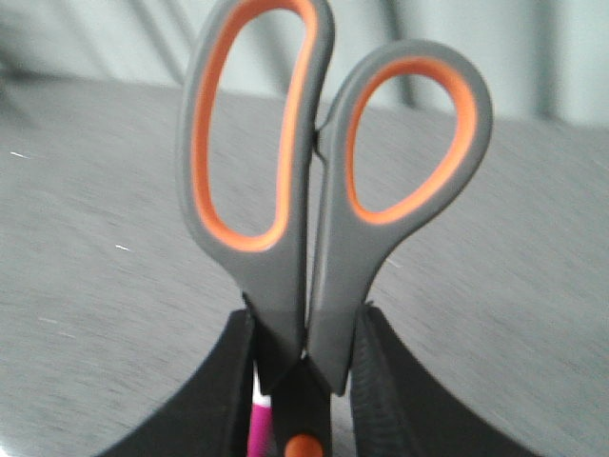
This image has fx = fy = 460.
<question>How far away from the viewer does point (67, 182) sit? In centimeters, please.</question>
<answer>60.0</answer>
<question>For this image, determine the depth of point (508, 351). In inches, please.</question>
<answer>11.8</answer>
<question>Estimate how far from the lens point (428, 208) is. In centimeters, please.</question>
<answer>10.0</answer>
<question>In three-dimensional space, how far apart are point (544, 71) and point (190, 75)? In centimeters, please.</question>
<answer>43.8</answer>
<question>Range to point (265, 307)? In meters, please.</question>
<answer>0.102</answer>
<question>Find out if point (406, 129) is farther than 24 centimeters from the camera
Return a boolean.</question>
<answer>true</answer>
